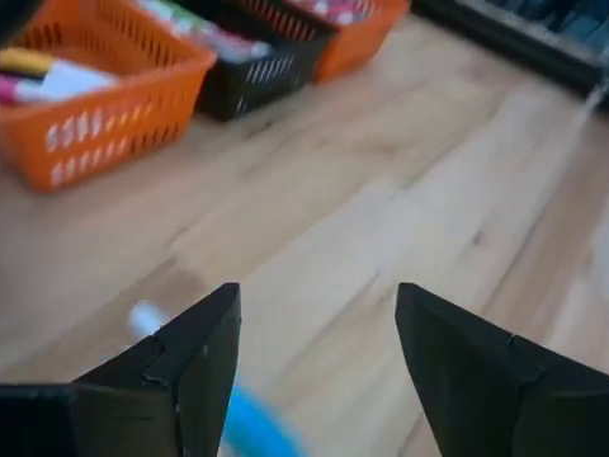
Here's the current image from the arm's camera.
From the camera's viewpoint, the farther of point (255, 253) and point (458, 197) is point (458, 197).
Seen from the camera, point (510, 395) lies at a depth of 6.4 centimetres.
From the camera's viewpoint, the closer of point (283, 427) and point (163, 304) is point (283, 427).
